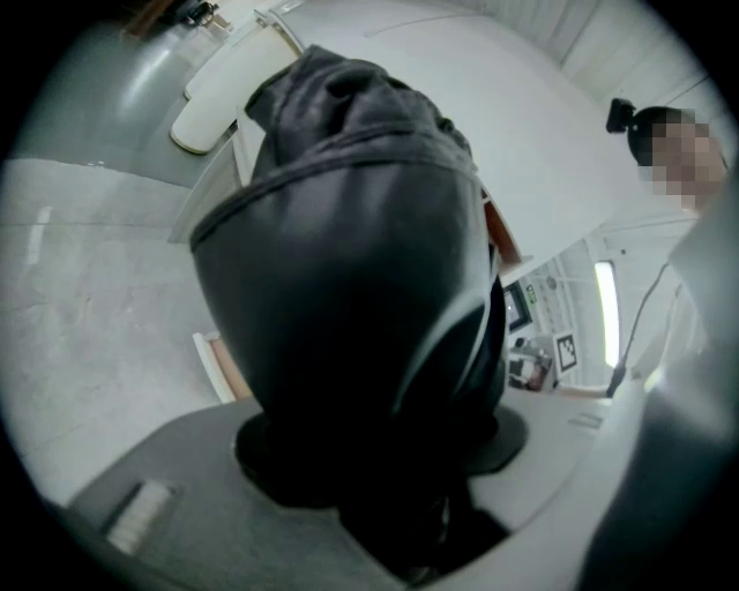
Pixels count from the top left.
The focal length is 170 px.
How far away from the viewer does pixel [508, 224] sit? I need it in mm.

614 millimetres

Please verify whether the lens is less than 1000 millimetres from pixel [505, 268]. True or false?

true

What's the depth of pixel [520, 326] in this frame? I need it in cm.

298.7 centimetres

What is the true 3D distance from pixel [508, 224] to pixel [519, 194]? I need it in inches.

6.2 inches

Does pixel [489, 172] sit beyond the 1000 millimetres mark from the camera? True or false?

false

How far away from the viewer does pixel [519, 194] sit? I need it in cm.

57.6 centimetres

